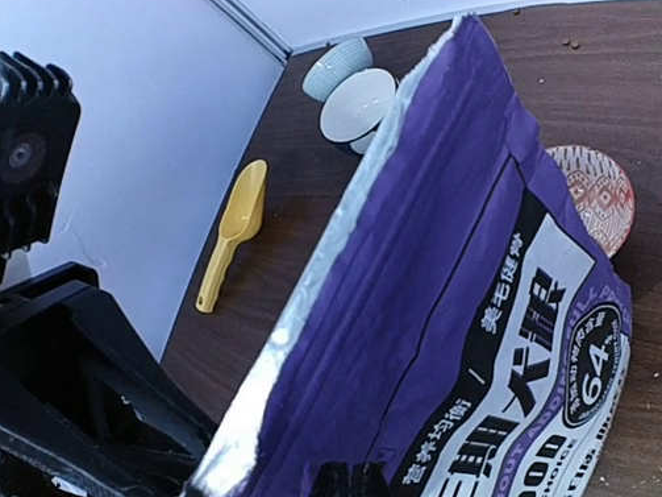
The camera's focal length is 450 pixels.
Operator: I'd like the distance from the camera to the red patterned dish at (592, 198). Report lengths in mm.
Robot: Maybe 343 millimeters.
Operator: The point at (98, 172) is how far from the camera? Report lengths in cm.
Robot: Maybe 62.1 centimeters.
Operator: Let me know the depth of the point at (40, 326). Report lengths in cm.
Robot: Roughly 11.9 centimeters.
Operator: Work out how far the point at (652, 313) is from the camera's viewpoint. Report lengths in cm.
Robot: The point at (652, 313) sits about 29.2 centimeters away.
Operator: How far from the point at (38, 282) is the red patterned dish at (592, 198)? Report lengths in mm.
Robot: Somewhere around 397 millimeters.
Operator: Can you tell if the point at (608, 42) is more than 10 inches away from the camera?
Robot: Yes.
